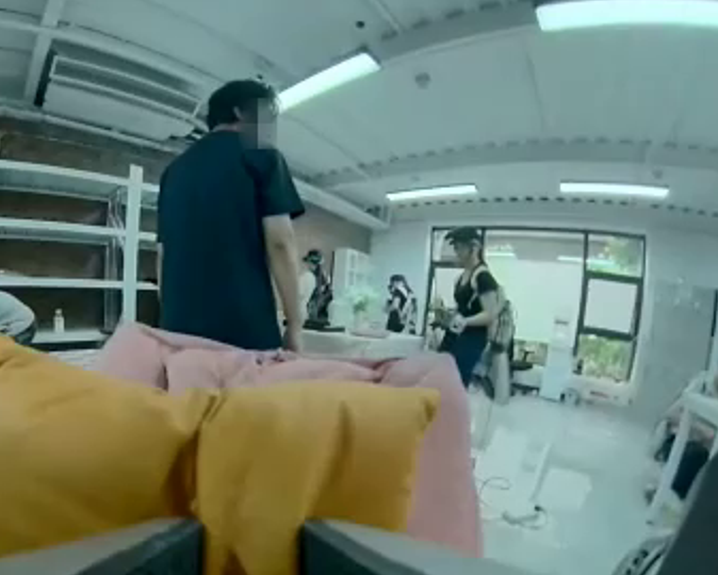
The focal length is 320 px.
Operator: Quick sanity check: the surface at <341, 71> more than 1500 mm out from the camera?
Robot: yes
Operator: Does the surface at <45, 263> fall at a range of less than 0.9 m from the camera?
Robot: no
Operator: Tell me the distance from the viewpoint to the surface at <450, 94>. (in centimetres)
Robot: Depth: 291.3 cm.
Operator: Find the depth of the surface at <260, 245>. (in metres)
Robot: The depth is 0.844 m.
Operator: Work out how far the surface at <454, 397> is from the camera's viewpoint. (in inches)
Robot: The depth is 18.2 in.
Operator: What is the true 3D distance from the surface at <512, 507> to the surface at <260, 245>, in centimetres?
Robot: It comes to 178.8 cm.
